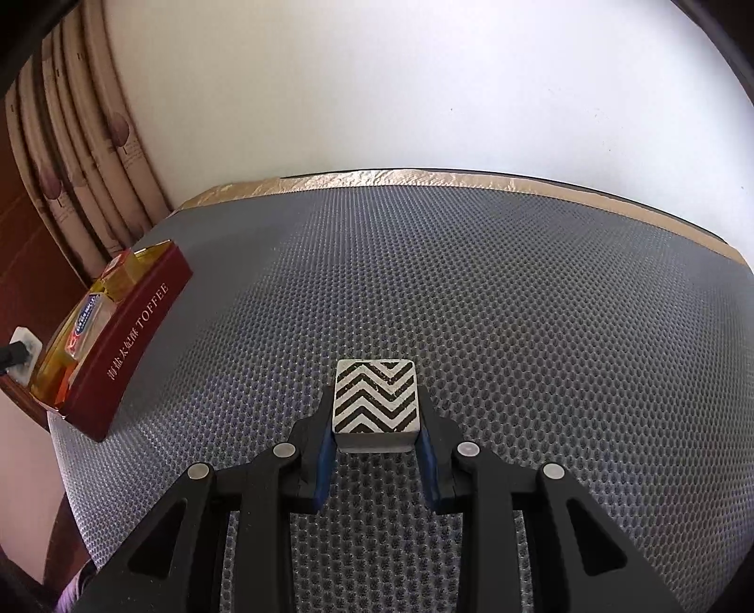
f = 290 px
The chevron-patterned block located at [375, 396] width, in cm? Approximately 3.0 centimeters
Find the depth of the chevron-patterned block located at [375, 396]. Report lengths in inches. Approximately 4.0 inches
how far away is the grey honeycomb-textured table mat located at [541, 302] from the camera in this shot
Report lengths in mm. Approximately 211 millimeters
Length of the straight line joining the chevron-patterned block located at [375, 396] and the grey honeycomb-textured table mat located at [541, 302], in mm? Approximately 180 millimeters
